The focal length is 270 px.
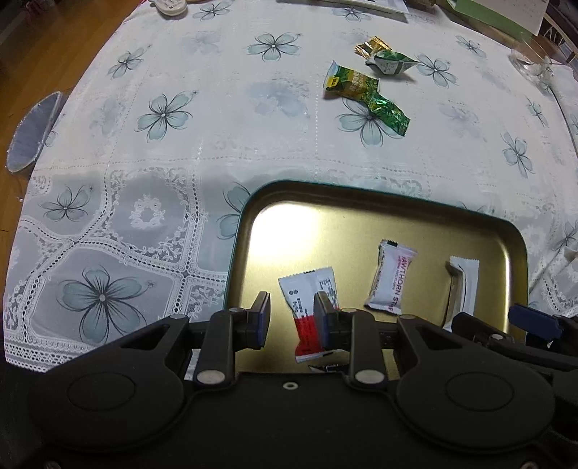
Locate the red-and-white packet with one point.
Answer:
(307, 302)

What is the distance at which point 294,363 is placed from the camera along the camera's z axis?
0.222 metres

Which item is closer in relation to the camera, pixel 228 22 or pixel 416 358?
pixel 416 358

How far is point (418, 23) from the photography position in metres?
0.353

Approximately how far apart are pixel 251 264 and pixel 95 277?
0.146 metres

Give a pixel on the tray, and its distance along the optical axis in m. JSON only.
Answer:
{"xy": [379, 202], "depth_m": 0.245}

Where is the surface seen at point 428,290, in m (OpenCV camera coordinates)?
(0.135, 0.053, 0.239)

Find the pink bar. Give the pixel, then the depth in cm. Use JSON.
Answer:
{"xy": [391, 277], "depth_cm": 22.8}

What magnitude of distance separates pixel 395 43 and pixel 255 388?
0.478 meters

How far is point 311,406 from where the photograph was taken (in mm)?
52

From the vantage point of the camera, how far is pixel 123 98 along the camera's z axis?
297 mm

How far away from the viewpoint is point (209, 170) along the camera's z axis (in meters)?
0.269

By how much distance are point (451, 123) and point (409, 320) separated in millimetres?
319

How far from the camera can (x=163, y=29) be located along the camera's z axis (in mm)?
337

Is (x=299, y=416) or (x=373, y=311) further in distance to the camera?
(x=373, y=311)

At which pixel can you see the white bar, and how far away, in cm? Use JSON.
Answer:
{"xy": [464, 285], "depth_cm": 21.7}

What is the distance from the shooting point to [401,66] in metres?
0.286

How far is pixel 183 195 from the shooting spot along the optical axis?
0.273 m

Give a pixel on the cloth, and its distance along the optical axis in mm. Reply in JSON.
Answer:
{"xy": [181, 163], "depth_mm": 271}

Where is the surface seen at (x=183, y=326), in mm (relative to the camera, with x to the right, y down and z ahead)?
(-40, 33, 89)

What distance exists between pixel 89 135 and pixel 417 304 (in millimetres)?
465

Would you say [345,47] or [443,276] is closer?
[443,276]
